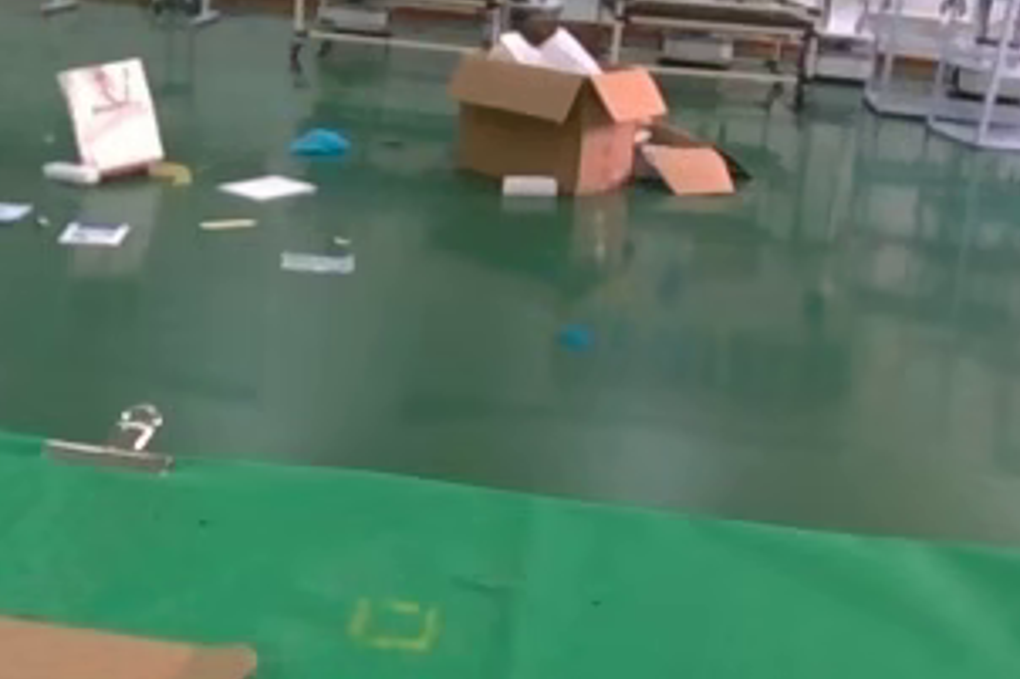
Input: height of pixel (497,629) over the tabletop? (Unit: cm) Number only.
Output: 0.0
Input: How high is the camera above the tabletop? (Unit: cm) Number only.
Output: 36.3
